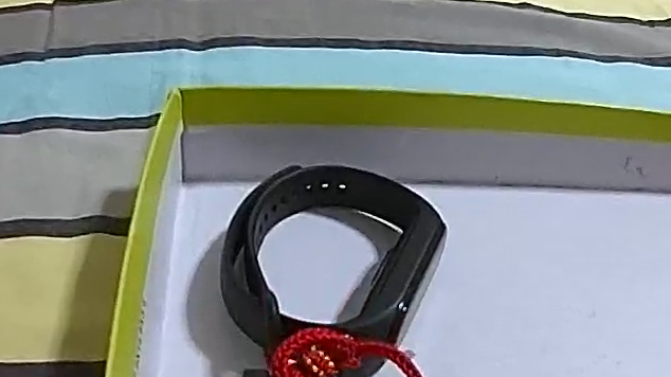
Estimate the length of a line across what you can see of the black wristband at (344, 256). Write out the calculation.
True size ≈ 5.3 cm
Endpoints: (222, 261), (435, 253)
Size in the image = √((435 - 222)² + (261 - 253)²) = 213 px
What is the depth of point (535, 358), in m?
0.159
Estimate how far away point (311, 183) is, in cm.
18.5
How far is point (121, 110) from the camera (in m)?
0.226
